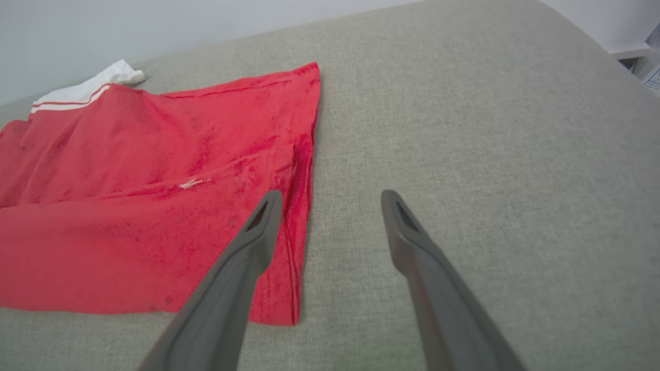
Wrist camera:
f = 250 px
Input: Compared with the spot at (603, 198), is the spot at (397, 222) farther from the camera? Return a boolean.
Output: False
Input: Compared with the spot at (541, 325), is the spot at (121, 203) farther from the camera? Return a boolean.
Output: True
Input: Compared with the spot at (271, 70), is the spot at (313, 280) farther from the camera? Return a boolean.
Output: False
Input: How far into the scene is the spot at (266, 308), counting from the camera?
Output: About 14.6 centimetres
Input: Distance from the spot at (541, 325) to the spot at (603, 198)?
Output: About 9.3 centimetres
